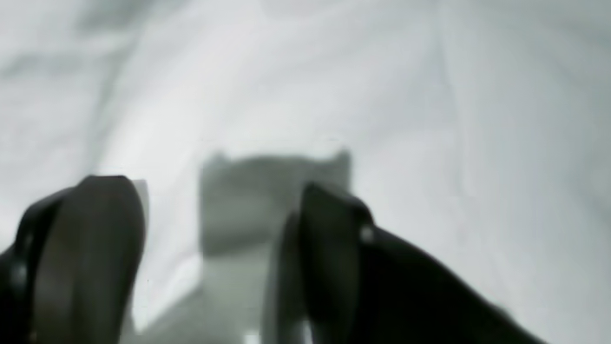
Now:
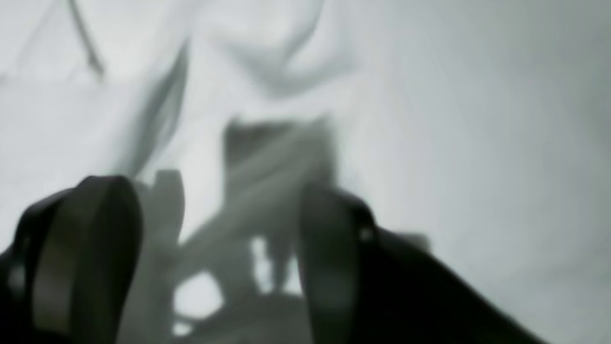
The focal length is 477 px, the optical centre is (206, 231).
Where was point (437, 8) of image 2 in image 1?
out of view
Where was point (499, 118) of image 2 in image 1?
out of view
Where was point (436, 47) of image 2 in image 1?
out of view
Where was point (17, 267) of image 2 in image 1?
on the gripper
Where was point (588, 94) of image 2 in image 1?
out of view
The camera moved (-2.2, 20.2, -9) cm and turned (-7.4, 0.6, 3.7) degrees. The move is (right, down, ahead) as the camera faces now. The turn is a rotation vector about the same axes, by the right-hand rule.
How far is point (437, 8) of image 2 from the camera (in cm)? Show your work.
Same point in image 1: out of view, so can't triangulate
Depth by eye ≈ 18.8 cm
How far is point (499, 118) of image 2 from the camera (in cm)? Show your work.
Same point in image 1: out of view, so can't triangulate
Depth by eye ≈ 18.4 cm
